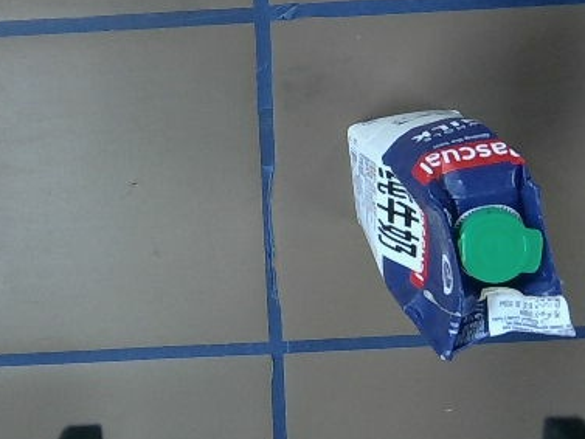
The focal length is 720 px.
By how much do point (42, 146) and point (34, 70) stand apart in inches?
2.02

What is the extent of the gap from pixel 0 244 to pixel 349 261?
24.6cm

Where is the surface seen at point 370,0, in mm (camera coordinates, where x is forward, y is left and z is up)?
(460, -50, 141)

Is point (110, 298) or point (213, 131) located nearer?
point (213, 131)

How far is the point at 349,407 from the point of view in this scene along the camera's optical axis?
552 millimetres

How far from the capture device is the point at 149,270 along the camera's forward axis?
512mm

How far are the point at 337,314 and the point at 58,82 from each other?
0.828 feet

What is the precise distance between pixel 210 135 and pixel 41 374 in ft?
0.727

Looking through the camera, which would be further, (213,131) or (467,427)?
(467,427)

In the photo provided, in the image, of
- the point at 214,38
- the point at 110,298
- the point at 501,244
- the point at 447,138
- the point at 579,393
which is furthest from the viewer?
the point at 579,393

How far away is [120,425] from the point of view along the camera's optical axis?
1.807ft

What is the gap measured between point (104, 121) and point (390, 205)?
21.0 centimetres

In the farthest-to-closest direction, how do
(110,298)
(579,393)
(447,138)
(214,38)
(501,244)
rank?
(579,393)
(110,298)
(214,38)
(447,138)
(501,244)

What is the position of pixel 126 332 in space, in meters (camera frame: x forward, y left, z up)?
(0.527, 0.121, -0.082)

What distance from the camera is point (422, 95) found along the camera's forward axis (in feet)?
1.576

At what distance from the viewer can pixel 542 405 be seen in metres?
0.557

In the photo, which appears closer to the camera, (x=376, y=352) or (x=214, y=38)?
(x=214, y=38)

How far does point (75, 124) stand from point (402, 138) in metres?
0.229

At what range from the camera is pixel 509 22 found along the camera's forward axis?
1.533ft

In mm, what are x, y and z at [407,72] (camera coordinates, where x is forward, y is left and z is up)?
(475, -76, 97)

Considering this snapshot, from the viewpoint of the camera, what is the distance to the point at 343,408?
552mm

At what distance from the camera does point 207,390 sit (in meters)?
0.544

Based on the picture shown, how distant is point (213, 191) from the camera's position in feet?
1.627
